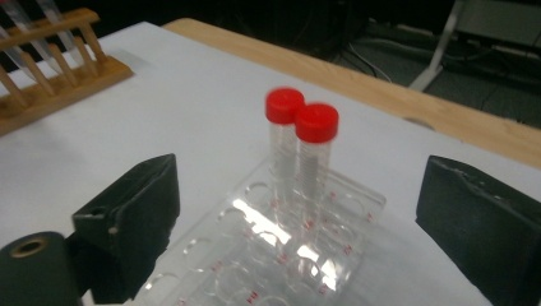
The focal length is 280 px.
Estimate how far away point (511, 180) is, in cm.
25.3
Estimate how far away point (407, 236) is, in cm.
22.0
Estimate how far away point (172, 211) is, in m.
0.080
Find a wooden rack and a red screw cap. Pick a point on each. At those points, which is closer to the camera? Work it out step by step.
Wooden rack: at (35, 101), depth ~ 35.2 cm
Red screw cap: at (317, 123), depth ~ 12.7 cm
Comparison: 12.7 < 35.2
Closer: red screw cap
